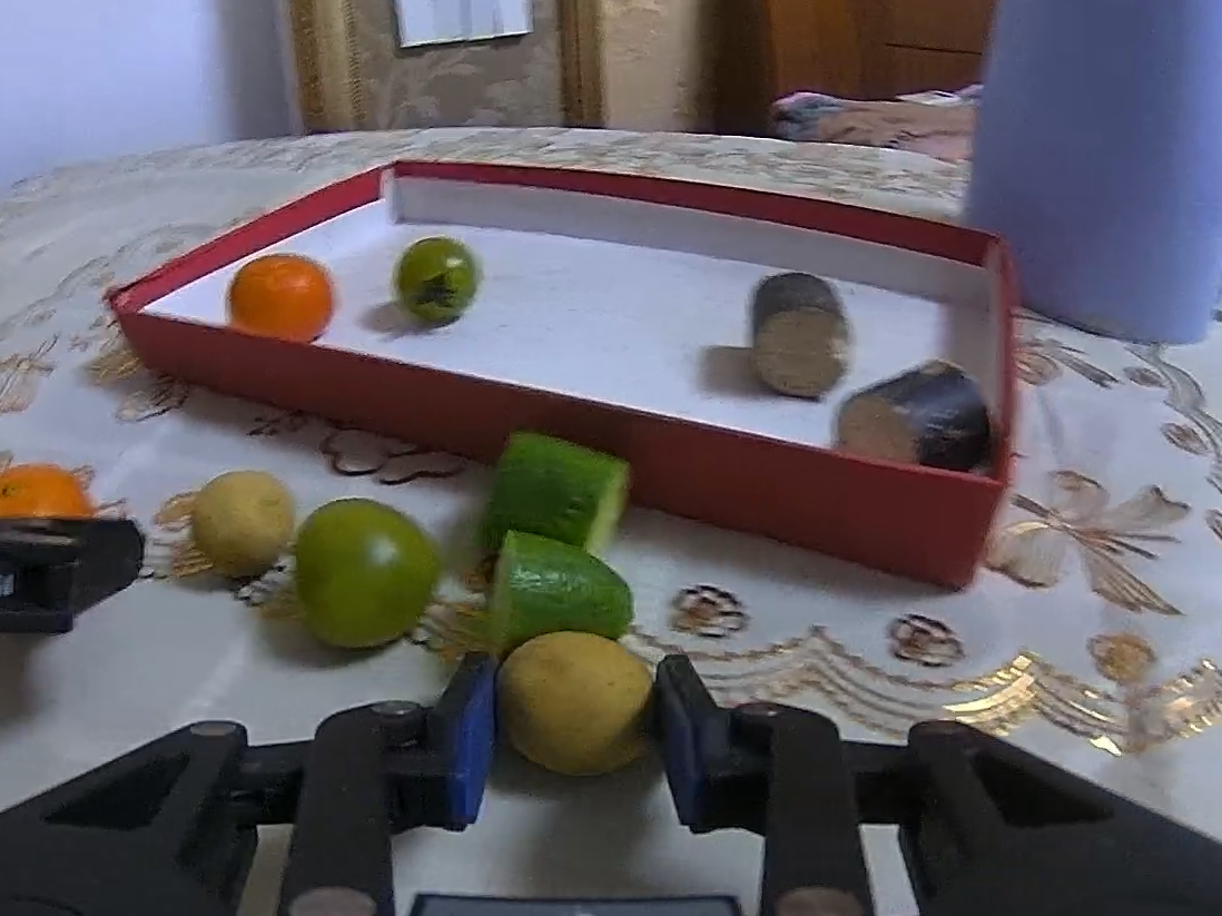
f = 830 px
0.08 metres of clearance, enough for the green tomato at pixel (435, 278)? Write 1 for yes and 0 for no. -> 1
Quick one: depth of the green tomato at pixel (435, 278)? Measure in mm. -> about 311 millimetres
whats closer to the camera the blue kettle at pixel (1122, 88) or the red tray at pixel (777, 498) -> the red tray
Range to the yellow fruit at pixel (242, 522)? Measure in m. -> about 0.201 metres
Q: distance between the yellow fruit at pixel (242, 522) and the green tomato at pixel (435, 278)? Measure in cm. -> about 14.4 centimetres
